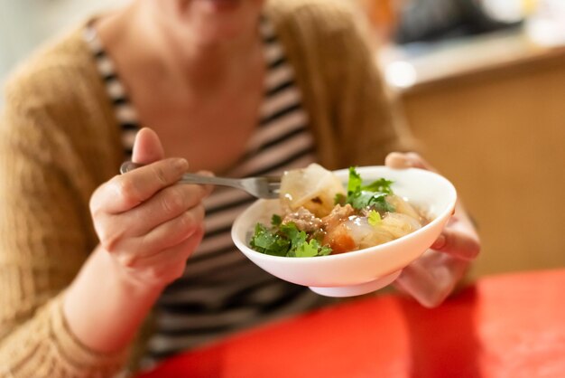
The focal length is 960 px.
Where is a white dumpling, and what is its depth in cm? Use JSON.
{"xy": [310, 189], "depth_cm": 65.5}
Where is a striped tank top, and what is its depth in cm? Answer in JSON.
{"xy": [216, 259], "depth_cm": 93.2}
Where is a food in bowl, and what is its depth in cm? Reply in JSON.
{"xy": [334, 214], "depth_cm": 62.4}
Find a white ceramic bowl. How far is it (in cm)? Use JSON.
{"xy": [360, 260], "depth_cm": 57.2}
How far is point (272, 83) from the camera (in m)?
0.963
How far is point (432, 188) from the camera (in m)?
0.654
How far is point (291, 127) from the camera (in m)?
0.966
